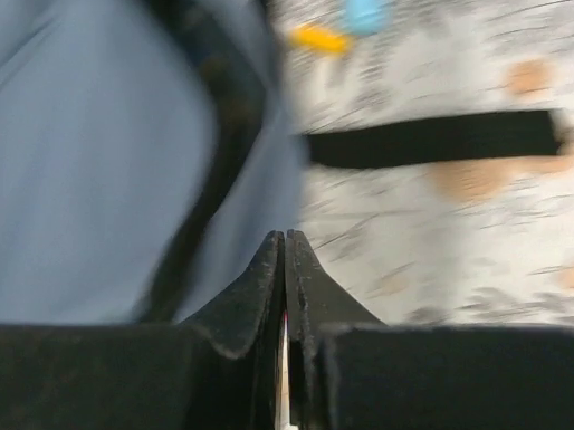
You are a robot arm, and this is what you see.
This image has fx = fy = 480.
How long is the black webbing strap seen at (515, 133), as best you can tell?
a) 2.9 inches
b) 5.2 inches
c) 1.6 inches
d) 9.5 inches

b

